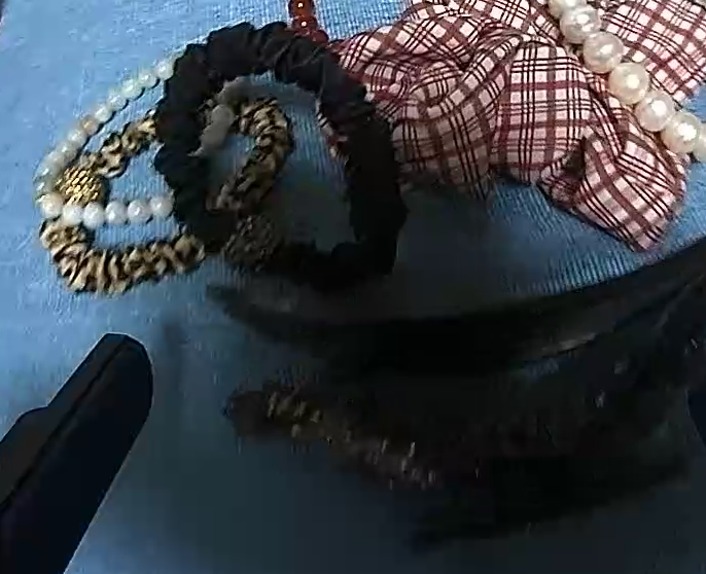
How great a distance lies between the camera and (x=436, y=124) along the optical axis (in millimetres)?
119

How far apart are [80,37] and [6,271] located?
0.081 metres

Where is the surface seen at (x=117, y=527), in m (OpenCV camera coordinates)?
(-0.051, 0.054, 0.125)

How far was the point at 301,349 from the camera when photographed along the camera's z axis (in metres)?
0.136

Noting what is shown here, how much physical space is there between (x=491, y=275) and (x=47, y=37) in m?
0.161

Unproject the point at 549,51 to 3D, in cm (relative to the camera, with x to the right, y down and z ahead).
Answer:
(4.2, -5.0, 12.5)

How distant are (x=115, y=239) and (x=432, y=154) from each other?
3.21 inches

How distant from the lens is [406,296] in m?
0.138

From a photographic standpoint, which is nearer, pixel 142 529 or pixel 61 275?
pixel 142 529

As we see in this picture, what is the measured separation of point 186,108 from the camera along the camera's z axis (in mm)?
127

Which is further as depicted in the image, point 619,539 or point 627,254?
point 627,254

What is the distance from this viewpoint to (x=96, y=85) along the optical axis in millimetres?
171

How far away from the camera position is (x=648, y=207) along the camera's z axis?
12.3 cm

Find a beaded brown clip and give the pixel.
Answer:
(346, 432)

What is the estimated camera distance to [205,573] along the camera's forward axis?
120 mm

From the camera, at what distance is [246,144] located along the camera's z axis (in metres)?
0.154

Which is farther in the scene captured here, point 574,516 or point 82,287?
point 82,287
